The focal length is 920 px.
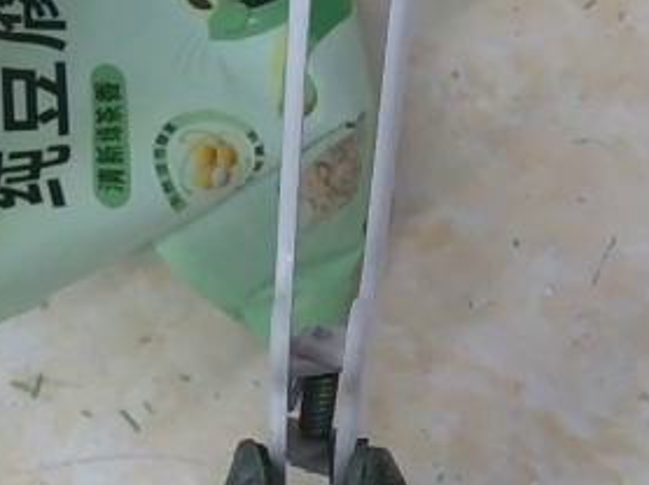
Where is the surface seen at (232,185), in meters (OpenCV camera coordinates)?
(-0.030, -0.018, 0.302)

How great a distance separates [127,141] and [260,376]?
0.15 m

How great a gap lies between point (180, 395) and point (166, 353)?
0.067 ft

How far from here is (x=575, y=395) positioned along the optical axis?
0.39 meters

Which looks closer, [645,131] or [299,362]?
[299,362]

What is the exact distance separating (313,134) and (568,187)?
147mm

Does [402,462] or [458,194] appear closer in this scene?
[402,462]

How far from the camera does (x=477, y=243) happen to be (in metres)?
0.41

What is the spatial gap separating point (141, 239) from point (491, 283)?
0.18 metres

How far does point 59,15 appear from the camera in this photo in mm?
298

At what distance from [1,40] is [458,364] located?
0.730 feet

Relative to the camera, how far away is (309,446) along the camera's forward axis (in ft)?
0.51

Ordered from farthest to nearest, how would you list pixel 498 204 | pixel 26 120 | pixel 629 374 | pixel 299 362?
pixel 498 204, pixel 629 374, pixel 26 120, pixel 299 362

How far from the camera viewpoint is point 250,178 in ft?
1.01

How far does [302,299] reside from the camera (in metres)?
0.38

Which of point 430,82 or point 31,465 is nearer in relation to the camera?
point 31,465

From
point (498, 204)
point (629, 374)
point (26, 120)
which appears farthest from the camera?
point (498, 204)

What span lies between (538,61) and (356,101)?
0.14m

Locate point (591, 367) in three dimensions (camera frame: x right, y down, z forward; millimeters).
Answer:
(116, 54, 389)

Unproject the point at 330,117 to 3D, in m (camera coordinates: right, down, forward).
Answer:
(0.002, -0.042, 0.322)

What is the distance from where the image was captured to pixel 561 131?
16.58 inches

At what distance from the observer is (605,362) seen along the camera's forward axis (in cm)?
38.9

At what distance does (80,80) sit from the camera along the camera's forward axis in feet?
0.96
